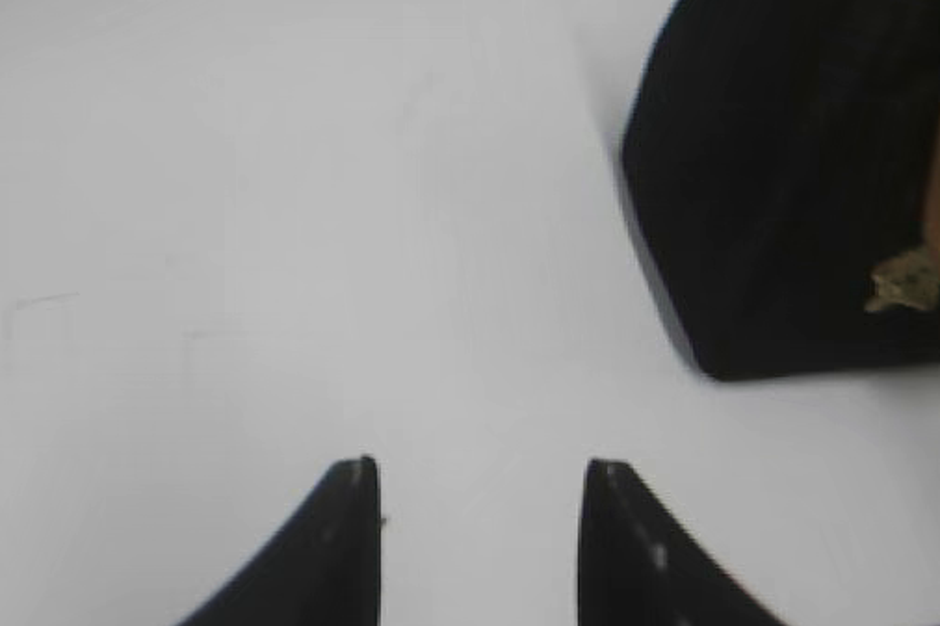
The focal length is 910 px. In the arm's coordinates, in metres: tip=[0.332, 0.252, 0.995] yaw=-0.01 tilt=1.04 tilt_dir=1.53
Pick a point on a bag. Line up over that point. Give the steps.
Bag: at (799, 145)
Going straight down, the gripper lands: below the picture
Offset right in the picture ≈ 0.124 m
Offset up in the picture ≈ 0.203 m
Picture right, in the arm's axes = (cos(yaw), sin(yaw)) = (cos(-0.01), sin(-0.01)) = (1.000, -0.010)
Picture up, in the arm's axes = (-sin(yaw), cos(yaw)) = (0.010, 1.000)
Move = offset right × picture right + offset up × picture up = 0.124 × (1.000, -0.010) + 0.203 × (0.010, 1.000) = (0.126, 0.202) m
Target = tip + move = (0.332, 0.252) + (0.126, 0.202) = (0.458, 0.454) m
Distance to move = √(0.126² + 0.202²) = 0.238 m
Lined up to begin with (within 0.02 m)? 0.238 ≥ 0.02, so no
